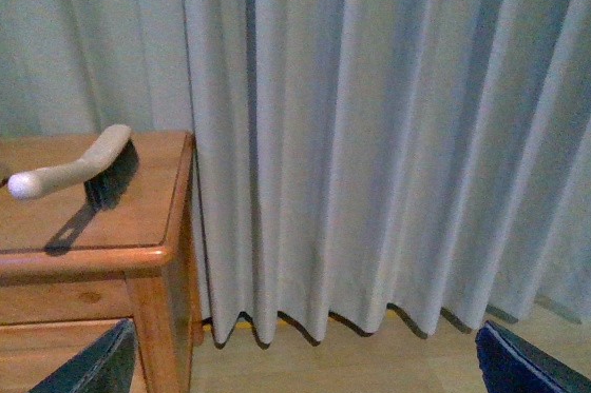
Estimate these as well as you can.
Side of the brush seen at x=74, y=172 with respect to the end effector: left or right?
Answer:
Left.
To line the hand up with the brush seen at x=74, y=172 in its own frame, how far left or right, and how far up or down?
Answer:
Left by 197 mm; down by 74 mm.
